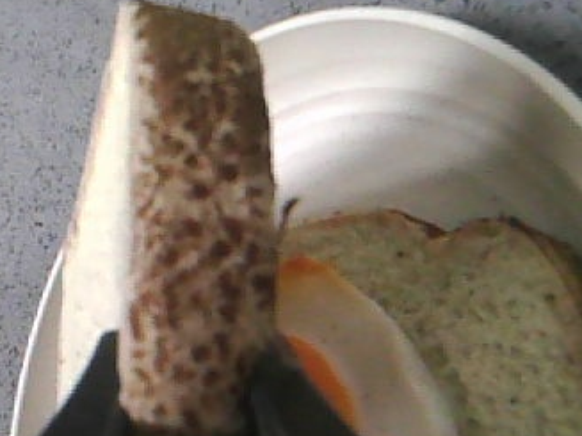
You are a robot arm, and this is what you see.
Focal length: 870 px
In camera coordinates, the bread seen at (178, 278) has a depth of 0.092 m.
The estimated distance from pixel (371, 298) to the bread seen at (178, 278) is 0.091 m.
Comparing pixel (47, 198) and the egg seen at (372, 367), the smaller distance from the camera belongs to the egg seen at (372, 367).
Pixel (298, 246) lies at roughly 0.196 m from the camera.
The distance from the camera to pixel (36, 137) comes out to 0.328 m.
Measured from the camera, pixel (276, 143) is 0.229 m away.
